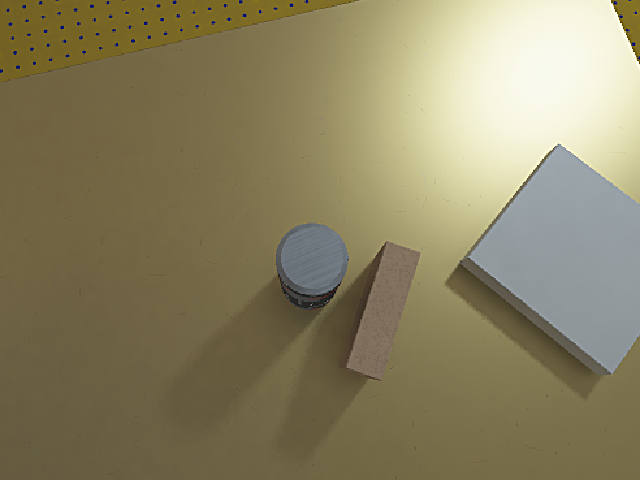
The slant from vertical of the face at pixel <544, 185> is 90°.
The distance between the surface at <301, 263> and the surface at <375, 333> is 9.1 cm.
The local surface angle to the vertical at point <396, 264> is 90°.
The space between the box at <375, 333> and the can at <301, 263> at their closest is 2.4 cm.
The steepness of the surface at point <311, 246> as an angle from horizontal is 0°.
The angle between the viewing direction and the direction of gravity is 12°.
